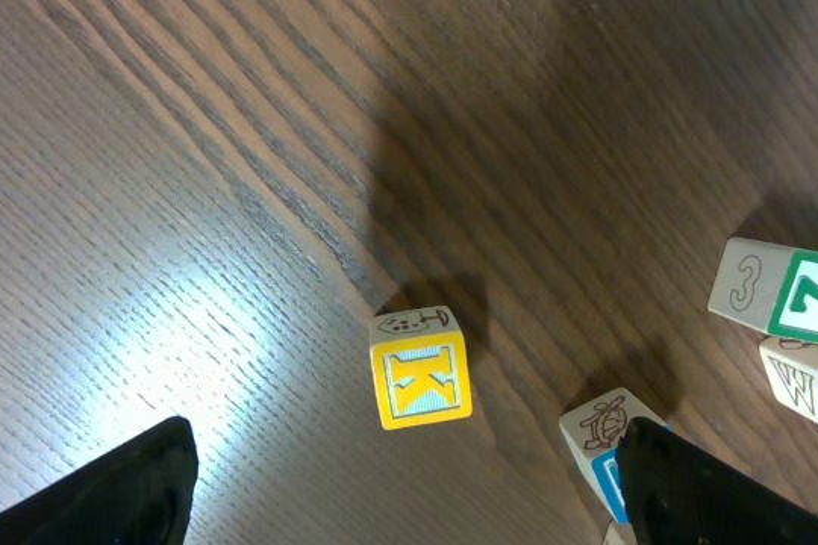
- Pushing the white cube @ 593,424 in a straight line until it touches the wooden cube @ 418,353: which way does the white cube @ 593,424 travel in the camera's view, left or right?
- Left
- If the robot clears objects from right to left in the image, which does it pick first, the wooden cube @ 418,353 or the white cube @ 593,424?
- The white cube
